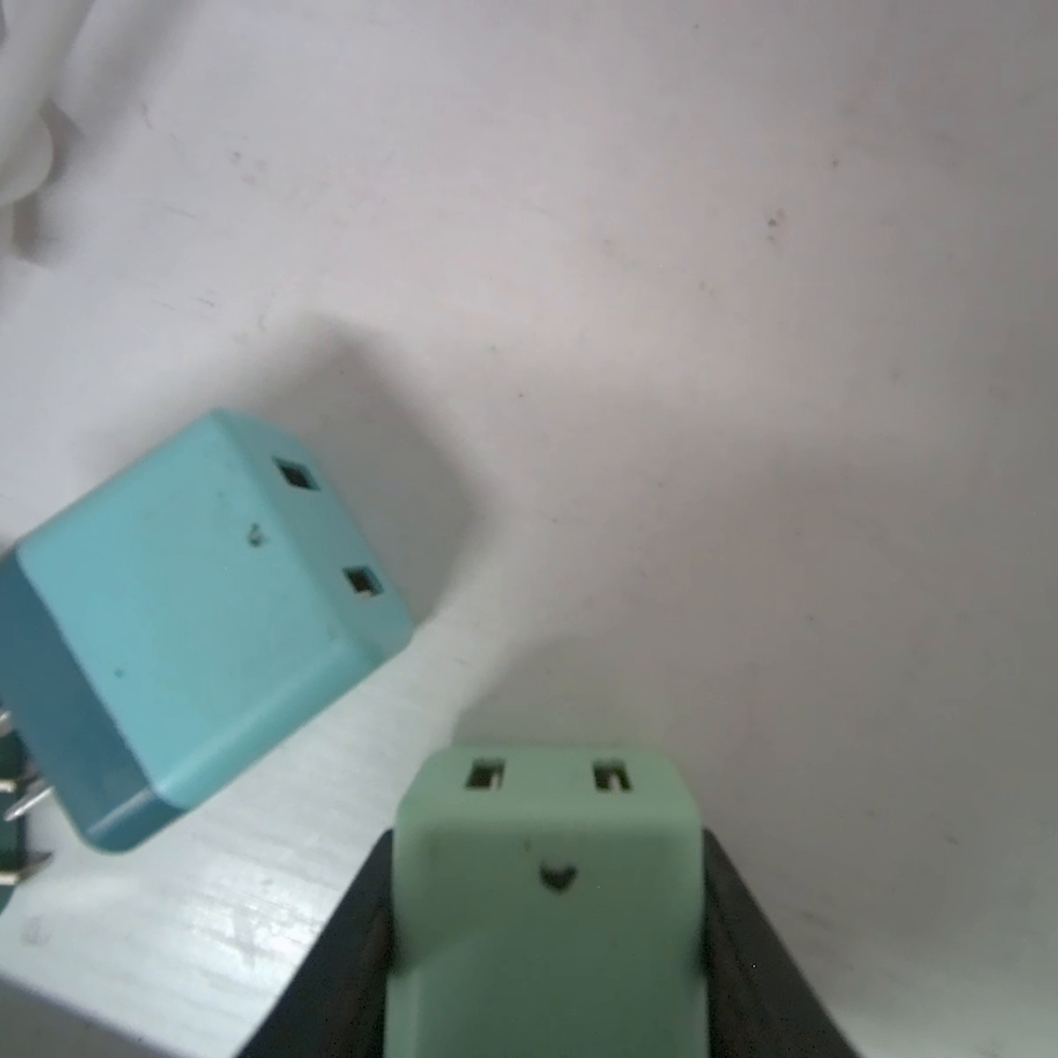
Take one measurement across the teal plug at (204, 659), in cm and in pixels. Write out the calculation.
Actual size ≈ 3.9 cm
Edges: (91, 492), (267, 753)
Size in the image = √((267 - 91)² + (753 - 492)²) = 315 px
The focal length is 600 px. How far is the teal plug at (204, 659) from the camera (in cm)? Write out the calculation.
Depth = focal length × actual size / size in the image = 600 × 3.9 / 315 = 7.4 cm
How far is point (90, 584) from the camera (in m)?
0.076
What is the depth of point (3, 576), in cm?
7.7
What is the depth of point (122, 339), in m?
0.099
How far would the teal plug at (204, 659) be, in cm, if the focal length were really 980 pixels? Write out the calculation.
Depth = focal length × actual size / size in the image = 980 × 3.9 / 315 = 12.1 cm
